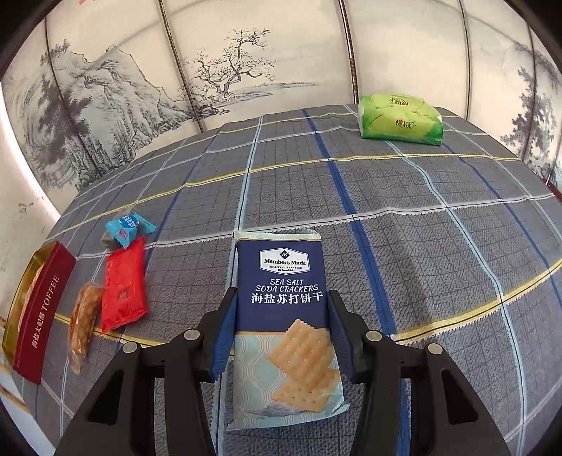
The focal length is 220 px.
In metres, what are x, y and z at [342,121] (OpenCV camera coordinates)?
(0.114, -0.219, 0.354)

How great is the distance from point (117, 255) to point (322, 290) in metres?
0.224

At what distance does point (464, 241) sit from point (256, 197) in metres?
0.210

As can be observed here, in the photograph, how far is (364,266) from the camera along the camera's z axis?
14.6 cm

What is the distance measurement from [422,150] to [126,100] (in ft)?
2.693

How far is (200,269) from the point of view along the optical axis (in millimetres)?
175

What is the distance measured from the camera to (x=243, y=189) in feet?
0.801

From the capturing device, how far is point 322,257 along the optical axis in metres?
0.133

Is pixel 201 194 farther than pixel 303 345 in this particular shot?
Yes

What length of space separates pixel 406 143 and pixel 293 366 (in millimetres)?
322

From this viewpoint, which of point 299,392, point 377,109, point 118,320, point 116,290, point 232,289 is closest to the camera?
point 299,392

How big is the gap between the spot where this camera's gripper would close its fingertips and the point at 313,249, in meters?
0.035

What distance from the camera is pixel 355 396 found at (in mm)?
90

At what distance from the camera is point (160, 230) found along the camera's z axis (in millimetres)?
225

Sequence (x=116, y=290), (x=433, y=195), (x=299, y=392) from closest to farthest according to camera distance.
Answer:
(x=299, y=392)
(x=116, y=290)
(x=433, y=195)

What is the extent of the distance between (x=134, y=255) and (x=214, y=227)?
95 millimetres

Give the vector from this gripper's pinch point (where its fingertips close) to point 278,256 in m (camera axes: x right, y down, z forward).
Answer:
(-0.003, -0.026, 0.001)

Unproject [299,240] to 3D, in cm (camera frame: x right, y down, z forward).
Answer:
(1.1, 0.2, 13.9)

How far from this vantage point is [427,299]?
0.115m

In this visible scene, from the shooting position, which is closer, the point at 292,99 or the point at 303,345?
the point at 303,345

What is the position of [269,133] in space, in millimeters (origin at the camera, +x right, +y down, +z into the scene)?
(-22, -194, 368)

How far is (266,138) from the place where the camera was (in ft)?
1.142

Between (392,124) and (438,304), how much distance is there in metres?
0.258

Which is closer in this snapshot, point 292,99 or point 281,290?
point 281,290

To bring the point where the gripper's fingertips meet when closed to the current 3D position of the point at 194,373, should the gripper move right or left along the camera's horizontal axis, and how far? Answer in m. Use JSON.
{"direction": "left", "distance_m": 0.031}

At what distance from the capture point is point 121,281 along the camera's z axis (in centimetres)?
16.5

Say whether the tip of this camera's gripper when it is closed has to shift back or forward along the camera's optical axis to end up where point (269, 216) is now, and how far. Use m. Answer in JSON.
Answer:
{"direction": "forward", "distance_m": 0.074}
